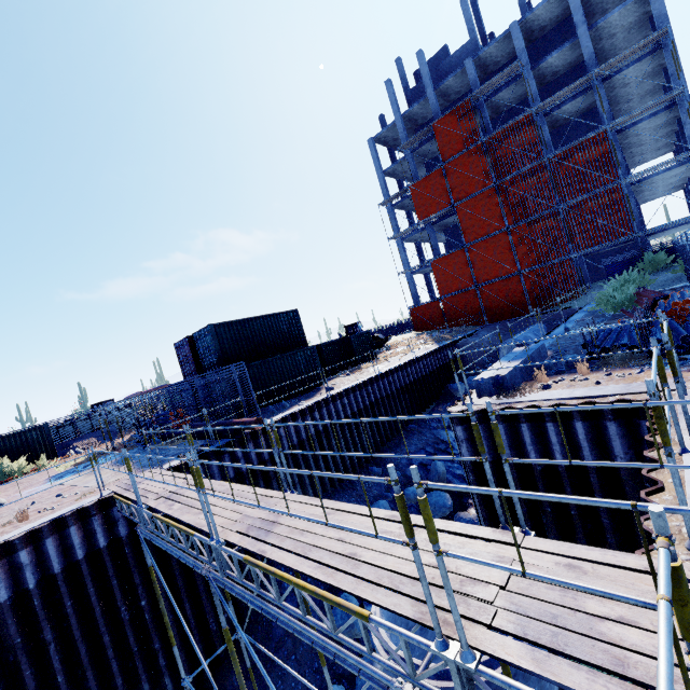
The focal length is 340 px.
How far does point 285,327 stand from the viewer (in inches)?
854

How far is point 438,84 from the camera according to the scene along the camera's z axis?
33750mm

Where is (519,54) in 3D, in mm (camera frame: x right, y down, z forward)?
(14526, -24239, 28781)

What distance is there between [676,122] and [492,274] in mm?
16974

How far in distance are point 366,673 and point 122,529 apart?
31.7 feet

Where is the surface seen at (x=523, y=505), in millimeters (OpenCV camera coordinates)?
(3982, 3573, 7699)

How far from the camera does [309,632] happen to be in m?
3.78

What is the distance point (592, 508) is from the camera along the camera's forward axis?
22.7 feet

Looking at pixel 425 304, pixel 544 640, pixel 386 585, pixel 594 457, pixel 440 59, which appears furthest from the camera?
pixel 440 59

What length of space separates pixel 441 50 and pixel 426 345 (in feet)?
121

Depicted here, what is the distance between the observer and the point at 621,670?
2086 mm

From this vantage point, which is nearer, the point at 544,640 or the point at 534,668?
the point at 534,668

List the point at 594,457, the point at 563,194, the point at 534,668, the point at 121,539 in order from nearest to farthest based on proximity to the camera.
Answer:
the point at 534,668, the point at 594,457, the point at 121,539, the point at 563,194

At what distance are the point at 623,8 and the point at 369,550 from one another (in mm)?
38725

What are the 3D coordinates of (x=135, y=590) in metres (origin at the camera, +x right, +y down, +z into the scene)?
(-6.03, 7.05, 9.92)

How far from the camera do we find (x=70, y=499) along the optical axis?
35.6 ft

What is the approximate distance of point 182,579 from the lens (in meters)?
10.8

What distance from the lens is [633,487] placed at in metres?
6.29

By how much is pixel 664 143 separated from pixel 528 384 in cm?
3908

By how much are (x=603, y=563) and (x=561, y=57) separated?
1529 inches

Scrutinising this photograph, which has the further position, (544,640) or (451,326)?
(451,326)

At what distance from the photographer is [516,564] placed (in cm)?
313

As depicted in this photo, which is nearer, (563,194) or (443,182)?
(563,194)
